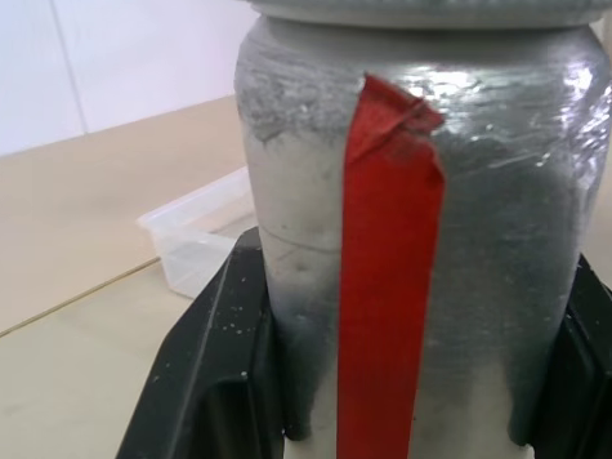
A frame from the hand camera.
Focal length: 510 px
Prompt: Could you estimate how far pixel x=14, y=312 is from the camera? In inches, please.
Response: Approximately 10.9 in.

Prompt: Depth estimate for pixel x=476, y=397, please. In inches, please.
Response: Roughly 2.5 in.

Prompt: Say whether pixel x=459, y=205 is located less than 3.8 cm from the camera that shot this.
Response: No

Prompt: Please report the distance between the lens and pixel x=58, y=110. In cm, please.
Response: 60.9 cm from the camera.

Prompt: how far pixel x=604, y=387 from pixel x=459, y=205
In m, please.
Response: Around 0.029 m, point to point.

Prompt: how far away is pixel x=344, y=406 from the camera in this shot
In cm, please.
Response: I'd estimate 6.4 cm.

